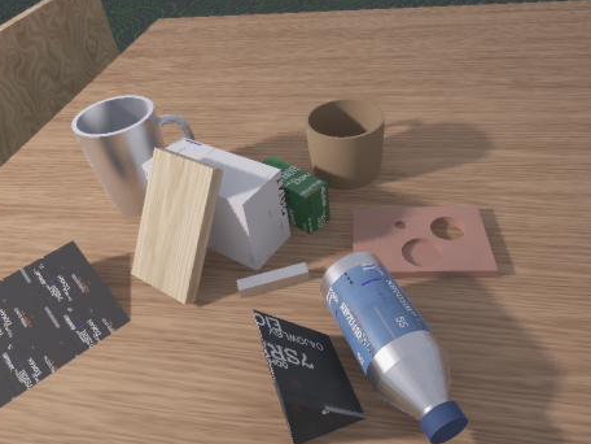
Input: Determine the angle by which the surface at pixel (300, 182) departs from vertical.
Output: 90°.
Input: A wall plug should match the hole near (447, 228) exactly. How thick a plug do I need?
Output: 3.6 cm.
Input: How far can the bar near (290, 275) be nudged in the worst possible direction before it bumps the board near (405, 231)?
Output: 4.4 cm.
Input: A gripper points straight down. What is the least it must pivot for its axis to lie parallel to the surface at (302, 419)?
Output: 0°.
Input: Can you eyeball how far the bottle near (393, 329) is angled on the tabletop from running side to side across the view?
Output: 69°.
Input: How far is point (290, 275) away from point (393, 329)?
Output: 14.2 cm.
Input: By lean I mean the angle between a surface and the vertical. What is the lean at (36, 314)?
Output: 72°.
